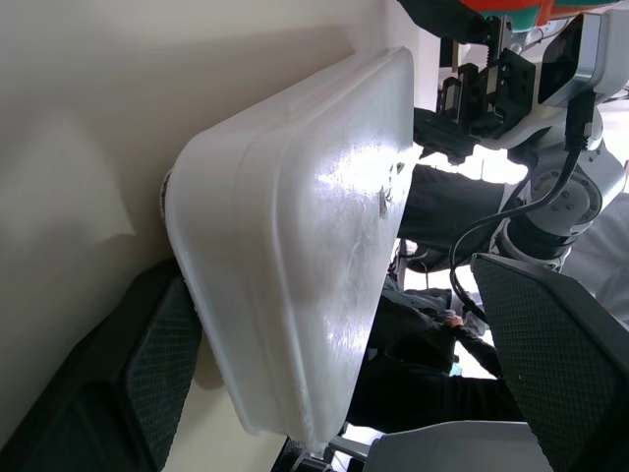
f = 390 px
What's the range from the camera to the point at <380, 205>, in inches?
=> 5 inches
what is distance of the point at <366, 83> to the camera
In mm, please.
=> 113 millimeters
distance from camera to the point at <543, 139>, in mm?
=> 268 millimeters
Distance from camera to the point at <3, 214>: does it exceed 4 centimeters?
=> yes
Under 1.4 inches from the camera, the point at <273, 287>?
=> no
